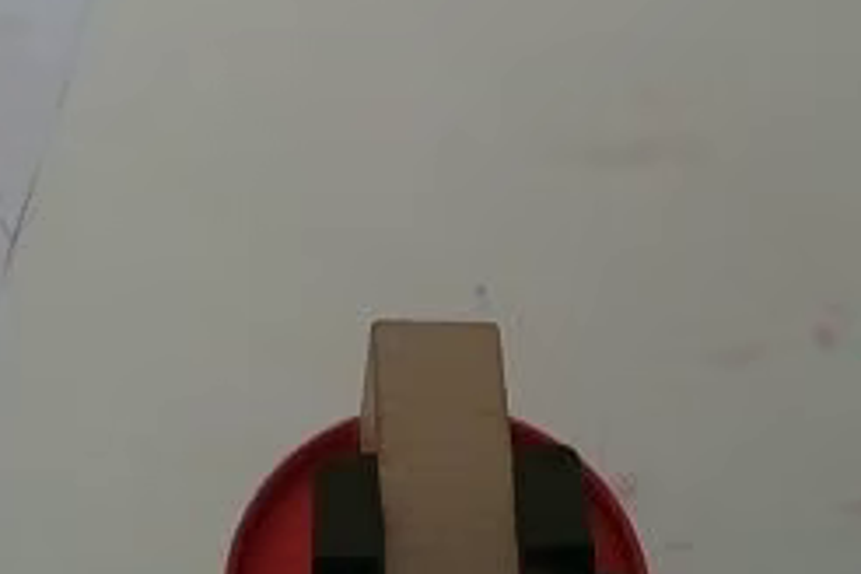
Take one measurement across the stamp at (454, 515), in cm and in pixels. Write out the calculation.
Actual span ≈ 1.6 cm
Opposite edges: (381, 521), (514, 511)
Span in pixels = √((514 − 381)² + (521 − 511)²) = 133 px
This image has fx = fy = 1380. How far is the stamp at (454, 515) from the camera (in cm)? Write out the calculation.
Distance from the camera = focal length × actual span / span in pixels = 1380 × 1.6 / 133 = 16.6 cm
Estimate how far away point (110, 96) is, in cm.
29.1
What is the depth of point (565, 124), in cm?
29.2
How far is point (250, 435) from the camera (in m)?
0.24
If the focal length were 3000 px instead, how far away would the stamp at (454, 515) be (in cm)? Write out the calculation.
Distance from the camera = focal length × actual span / span in pixels = 3000 × 1.6 / 133 = 36.1 cm
